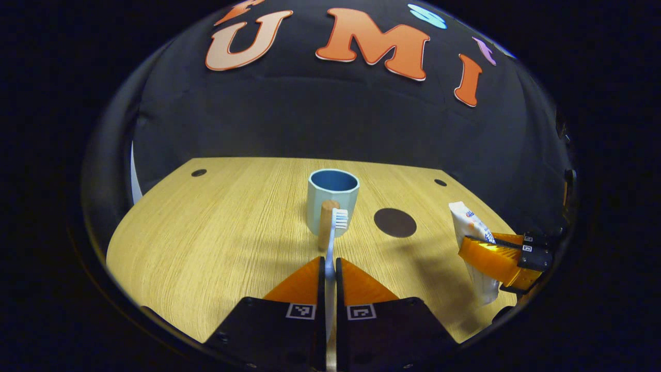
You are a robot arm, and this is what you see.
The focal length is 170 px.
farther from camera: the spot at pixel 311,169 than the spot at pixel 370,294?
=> Yes
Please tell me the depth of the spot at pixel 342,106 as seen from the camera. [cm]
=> Approx. 46.5 centimetres
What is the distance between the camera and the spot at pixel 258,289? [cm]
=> Approx. 17.1 centimetres
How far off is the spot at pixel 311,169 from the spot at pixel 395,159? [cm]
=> Approx. 34.4 centimetres
